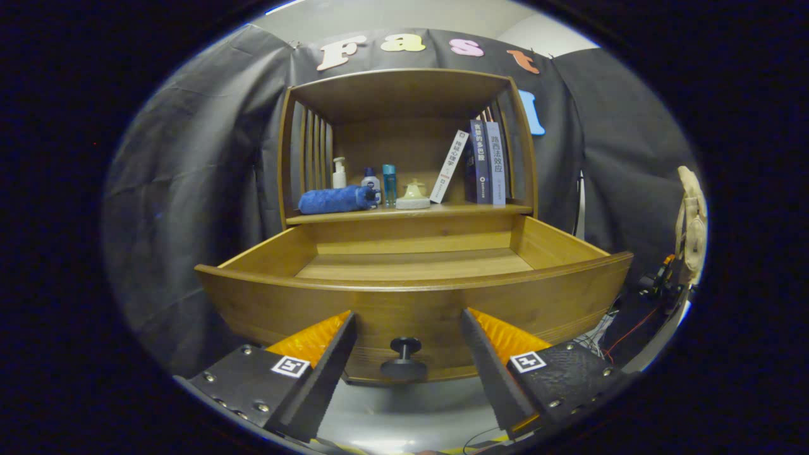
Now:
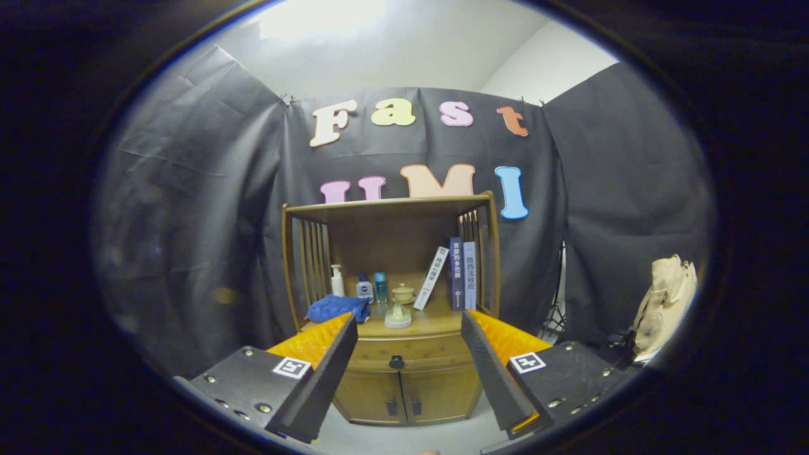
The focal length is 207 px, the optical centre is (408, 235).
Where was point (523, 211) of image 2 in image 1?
[541, 130]
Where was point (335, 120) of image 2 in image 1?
[344, 50]
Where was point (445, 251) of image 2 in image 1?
[465, 135]
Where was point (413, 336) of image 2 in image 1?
[431, 214]
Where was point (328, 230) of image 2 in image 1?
[333, 132]
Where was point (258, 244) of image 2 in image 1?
[255, 158]
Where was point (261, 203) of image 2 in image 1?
[263, 120]
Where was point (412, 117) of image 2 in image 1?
[422, 46]
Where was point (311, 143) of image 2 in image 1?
[318, 68]
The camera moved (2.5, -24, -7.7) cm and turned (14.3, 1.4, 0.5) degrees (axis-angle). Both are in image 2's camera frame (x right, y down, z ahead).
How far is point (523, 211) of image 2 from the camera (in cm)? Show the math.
In image 1: (541, 130)
Lens distortion: too large to triangulate
Depth by eye ≈ 91.8 cm
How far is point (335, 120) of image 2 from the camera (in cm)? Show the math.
In image 1: (344, 50)
Lens distortion: too large to triangulate
Depth by eye ≈ 91.0 cm
